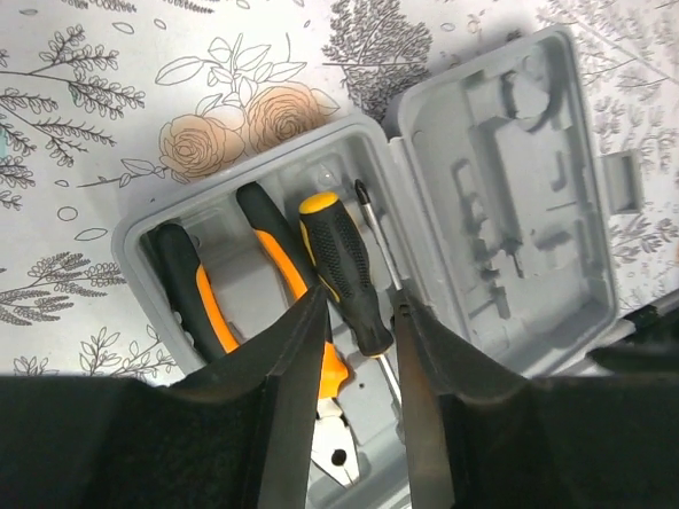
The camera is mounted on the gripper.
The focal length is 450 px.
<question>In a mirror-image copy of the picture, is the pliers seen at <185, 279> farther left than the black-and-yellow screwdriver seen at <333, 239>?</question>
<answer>no</answer>
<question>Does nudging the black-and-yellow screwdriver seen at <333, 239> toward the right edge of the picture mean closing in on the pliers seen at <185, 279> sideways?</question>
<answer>no</answer>
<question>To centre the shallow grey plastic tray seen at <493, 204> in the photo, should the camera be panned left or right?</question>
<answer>right</answer>
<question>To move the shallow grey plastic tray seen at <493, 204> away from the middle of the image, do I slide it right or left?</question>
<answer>right</answer>
